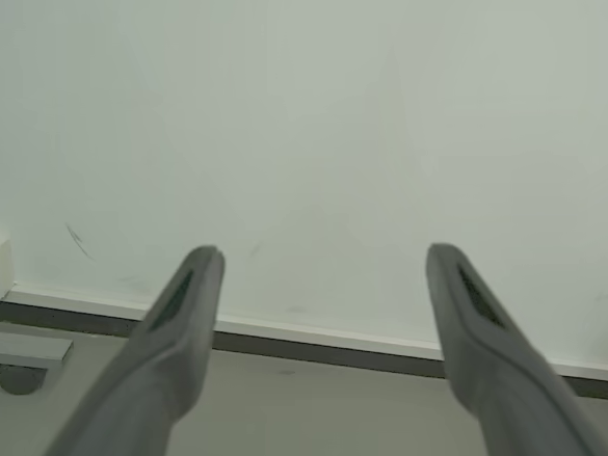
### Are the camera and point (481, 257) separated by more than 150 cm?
no

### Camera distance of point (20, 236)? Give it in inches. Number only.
29.9

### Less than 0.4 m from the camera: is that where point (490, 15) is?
no

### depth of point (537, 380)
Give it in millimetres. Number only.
73

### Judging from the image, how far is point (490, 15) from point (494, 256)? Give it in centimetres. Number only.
34.2

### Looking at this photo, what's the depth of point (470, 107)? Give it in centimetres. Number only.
64.9

